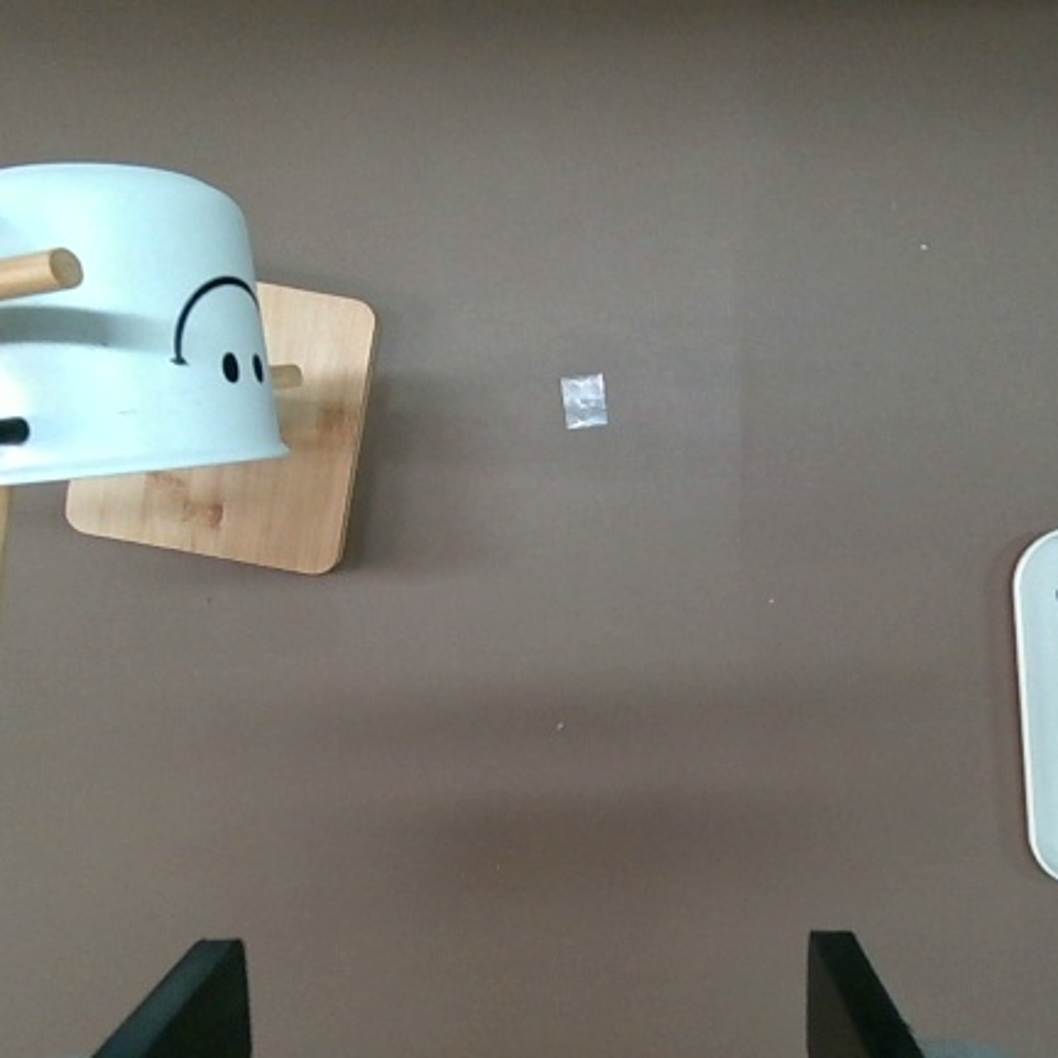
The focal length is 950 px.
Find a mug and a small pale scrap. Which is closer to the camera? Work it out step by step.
Mug: pixel (135, 368), depth ≈ 27.3 cm
Small pale scrap: pixel (581, 390), depth ≈ 55.5 cm
Comparison: 27.3 < 55.5
Closer to the camera: mug
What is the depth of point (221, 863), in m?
0.58
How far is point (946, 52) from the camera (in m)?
0.54
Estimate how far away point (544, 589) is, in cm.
56.4
